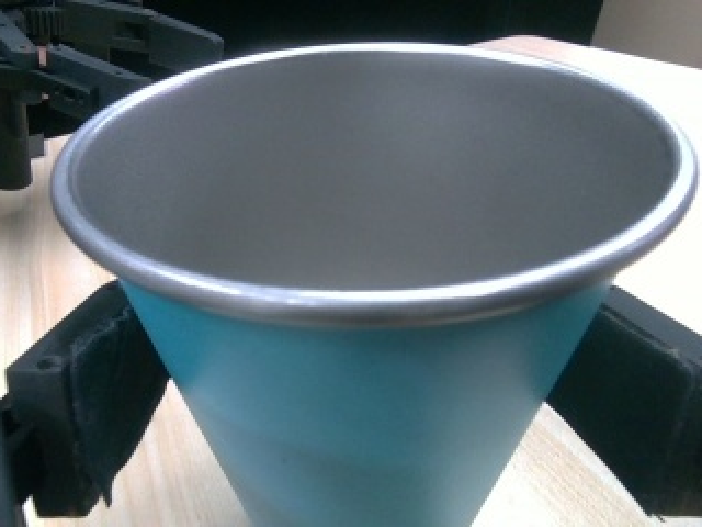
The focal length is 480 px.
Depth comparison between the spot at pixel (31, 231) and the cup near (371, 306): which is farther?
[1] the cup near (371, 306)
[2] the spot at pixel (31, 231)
2
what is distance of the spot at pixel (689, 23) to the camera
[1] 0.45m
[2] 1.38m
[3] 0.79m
2
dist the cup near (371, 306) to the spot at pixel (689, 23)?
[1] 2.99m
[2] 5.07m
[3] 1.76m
3
